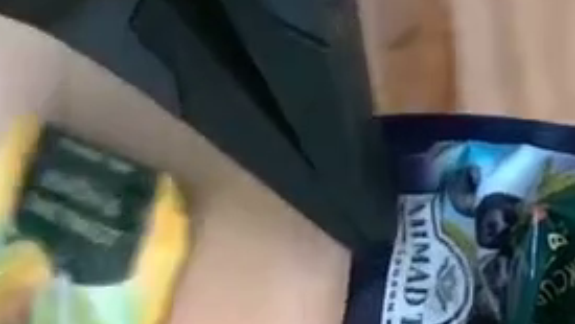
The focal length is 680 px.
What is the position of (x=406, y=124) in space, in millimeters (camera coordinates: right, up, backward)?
(22, 7, -124)

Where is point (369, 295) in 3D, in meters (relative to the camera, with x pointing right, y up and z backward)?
(0.014, -0.023, -0.119)

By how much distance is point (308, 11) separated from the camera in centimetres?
11.1

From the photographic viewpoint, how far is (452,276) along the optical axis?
0.110 m

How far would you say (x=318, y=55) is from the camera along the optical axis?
11.3 cm

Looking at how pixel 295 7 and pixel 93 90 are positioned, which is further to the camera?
pixel 93 90

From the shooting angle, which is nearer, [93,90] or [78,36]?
[78,36]

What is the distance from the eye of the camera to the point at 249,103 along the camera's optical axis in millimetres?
113

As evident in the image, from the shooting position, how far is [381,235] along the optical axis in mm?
120

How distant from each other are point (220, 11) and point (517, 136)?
0.050m

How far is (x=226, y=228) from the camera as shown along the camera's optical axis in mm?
148

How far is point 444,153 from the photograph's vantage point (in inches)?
4.60

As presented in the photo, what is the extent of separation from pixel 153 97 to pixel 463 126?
0.165ft

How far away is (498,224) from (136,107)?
9.4 centimetres

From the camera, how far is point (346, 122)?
4.57 inches

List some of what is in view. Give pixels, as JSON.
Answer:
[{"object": "yellow-green sachet", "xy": [53, 304]}]
